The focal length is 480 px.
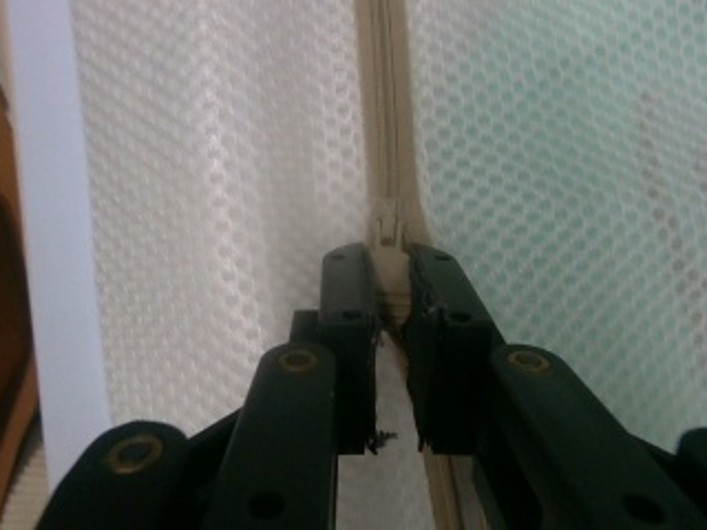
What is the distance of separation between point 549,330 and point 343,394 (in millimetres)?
75

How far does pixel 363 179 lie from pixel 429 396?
53 millimetres

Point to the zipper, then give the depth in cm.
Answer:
(378,91), 10.7 cm

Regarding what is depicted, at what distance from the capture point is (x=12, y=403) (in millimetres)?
179

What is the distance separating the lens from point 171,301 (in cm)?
12.6

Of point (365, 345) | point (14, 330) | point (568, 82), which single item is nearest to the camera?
point (365, 345)

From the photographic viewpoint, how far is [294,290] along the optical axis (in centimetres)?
12.7

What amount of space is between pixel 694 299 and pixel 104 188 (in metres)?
0.161

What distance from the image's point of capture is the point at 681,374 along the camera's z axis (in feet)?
0.432

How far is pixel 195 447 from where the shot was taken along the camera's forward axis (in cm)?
6.2

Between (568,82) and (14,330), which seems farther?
(14,330)

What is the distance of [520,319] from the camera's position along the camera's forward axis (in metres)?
0.129

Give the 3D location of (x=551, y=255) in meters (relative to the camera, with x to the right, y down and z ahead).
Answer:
(0.052, -0.003, 0.129)

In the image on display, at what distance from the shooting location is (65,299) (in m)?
0.126

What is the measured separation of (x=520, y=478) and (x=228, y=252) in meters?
0.087

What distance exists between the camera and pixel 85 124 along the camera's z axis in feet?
0.414

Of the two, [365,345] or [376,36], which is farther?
[376,36]

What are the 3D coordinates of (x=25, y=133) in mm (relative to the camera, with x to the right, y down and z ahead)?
(-89, -36, 125)
